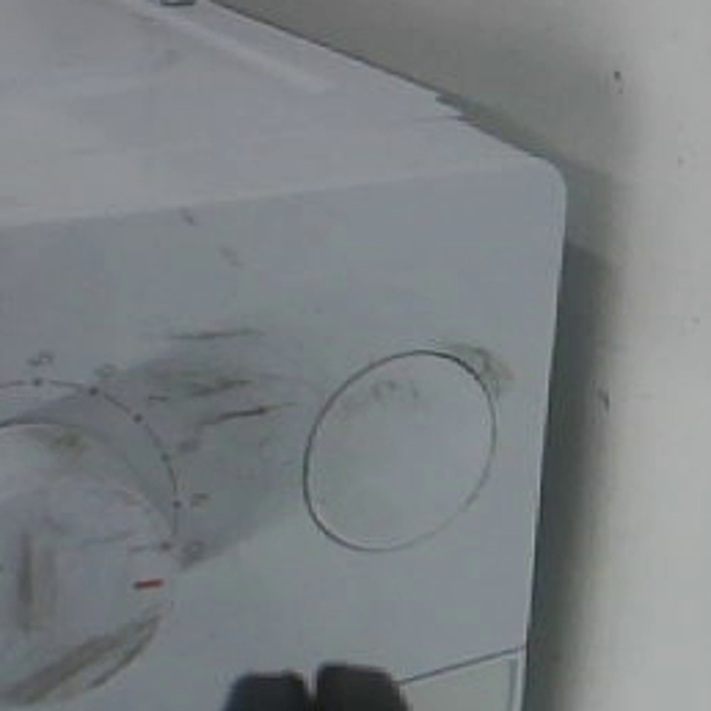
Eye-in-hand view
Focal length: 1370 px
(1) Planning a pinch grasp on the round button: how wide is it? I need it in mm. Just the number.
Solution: 36
